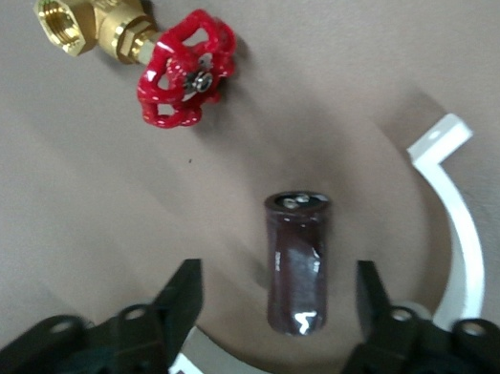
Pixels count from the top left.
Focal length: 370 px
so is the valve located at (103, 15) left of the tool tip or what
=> Yes
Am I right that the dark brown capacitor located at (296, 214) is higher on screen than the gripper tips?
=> Yes
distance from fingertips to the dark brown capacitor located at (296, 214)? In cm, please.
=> 3.5 cm
